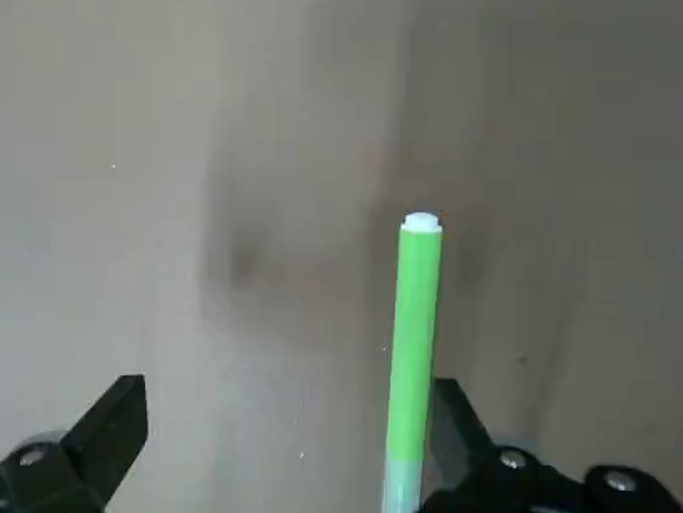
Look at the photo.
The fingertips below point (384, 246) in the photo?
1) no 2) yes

2

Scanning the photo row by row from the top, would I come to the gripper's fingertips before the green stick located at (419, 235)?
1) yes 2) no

2

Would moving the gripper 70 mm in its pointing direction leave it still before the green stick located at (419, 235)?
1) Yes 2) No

2

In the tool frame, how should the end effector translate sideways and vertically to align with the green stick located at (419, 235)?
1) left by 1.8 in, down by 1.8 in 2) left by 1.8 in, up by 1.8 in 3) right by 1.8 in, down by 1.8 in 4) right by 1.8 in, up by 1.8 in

4

